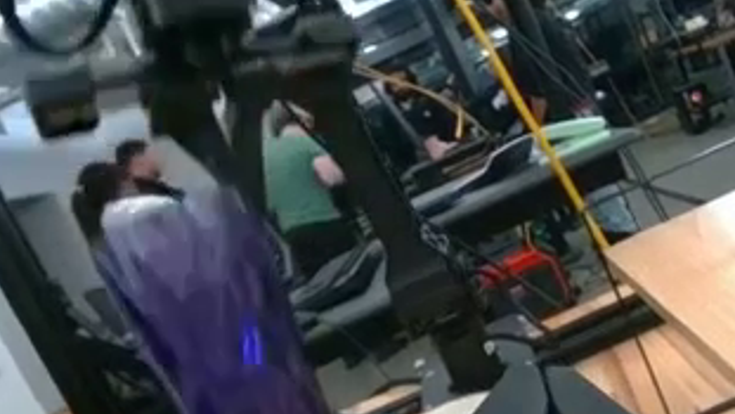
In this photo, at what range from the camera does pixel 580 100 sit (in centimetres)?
153.5

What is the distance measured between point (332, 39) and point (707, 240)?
25.3 centimetres

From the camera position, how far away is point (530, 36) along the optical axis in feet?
5.28

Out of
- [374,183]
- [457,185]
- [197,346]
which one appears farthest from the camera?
[457,185]

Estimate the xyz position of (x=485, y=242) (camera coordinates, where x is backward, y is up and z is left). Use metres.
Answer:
(-1.150, -0.054, -0.180)

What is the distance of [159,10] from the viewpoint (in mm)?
428

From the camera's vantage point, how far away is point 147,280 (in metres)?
0.40

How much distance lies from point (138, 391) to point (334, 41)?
478 millimetres

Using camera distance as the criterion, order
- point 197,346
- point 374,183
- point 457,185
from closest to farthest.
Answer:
point 197,346 → point 374,183 → point 457,185

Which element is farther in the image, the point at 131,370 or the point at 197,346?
the point at 131,370

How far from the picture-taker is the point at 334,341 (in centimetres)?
117.2

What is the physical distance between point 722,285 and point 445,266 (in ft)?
1.37

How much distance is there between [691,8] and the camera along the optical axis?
14.755 ft

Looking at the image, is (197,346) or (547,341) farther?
(547,341)

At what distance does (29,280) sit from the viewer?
787 mm

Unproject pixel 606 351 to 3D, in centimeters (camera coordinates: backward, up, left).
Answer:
(-73.3, -14.3, -23.7)

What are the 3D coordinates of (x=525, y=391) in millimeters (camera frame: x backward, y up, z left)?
(-93, -23, -20)

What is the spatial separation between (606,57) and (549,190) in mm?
3820

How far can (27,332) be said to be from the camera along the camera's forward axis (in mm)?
788

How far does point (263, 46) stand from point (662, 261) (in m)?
0.26

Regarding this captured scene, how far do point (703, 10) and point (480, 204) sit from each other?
4.00 m

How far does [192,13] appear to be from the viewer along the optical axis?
1.425 ft

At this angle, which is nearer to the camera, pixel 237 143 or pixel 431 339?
pixel 237 143
